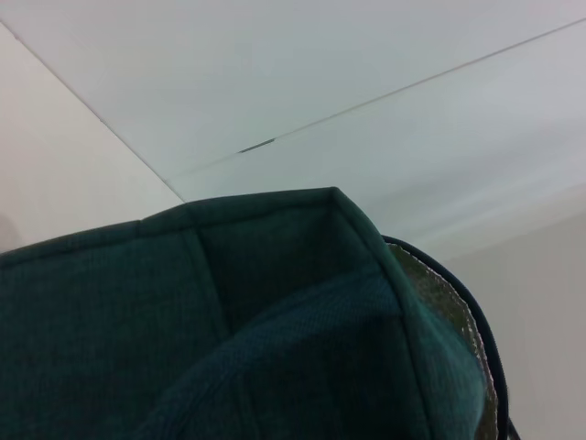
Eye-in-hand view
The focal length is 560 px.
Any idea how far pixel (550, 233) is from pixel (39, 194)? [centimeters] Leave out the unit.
163.7
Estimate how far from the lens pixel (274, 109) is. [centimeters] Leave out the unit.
60.1
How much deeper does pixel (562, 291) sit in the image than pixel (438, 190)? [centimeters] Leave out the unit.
62.9
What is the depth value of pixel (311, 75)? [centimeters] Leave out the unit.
56.5
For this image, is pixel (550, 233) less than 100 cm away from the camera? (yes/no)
no
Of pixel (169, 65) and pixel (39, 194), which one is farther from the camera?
pixel (169, 65)
